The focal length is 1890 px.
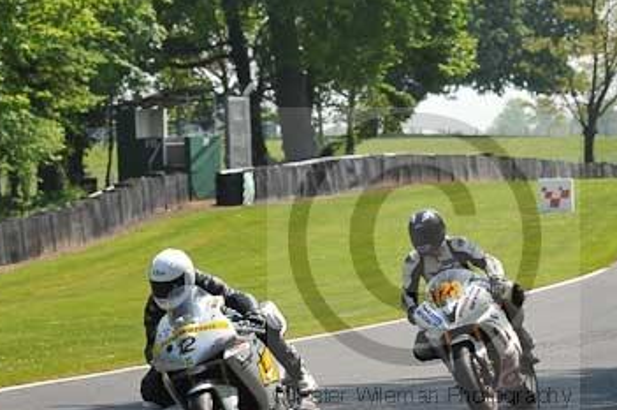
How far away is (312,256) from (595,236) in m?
6.72

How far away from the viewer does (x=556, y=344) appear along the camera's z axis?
2172 cm

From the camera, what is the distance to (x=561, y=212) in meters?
49.5

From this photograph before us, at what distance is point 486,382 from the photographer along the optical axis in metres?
15.0

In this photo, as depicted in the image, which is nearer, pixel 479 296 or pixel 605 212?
pixel 479 296

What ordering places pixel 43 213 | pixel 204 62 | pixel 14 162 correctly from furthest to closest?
pixel 204 62 > pixel 14 162 > pixel 43 213

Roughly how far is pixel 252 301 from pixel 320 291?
22.5 m

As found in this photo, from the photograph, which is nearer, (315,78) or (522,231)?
(522,231)

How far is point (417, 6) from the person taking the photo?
217 feet

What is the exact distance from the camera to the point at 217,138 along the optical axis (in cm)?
5387

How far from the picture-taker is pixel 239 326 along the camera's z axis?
12.5 metres

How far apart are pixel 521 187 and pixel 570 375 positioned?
138 feet

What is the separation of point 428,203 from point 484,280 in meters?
40.0

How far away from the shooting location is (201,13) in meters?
65.3

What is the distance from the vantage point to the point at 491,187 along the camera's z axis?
6058cm

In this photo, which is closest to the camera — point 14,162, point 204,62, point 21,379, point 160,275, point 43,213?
point 160,275

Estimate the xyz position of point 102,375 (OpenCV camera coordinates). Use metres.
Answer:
(-2.30, 1.91, 21.26)

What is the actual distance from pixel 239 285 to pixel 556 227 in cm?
1337

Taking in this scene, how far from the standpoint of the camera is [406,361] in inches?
834

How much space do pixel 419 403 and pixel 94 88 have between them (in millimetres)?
46901

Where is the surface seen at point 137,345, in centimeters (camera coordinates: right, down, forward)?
(-231, 191, 2577)

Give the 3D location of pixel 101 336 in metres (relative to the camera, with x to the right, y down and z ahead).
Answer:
(-2.96, 1.89, 27.19)

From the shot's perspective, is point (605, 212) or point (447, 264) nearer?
point (447, 264)
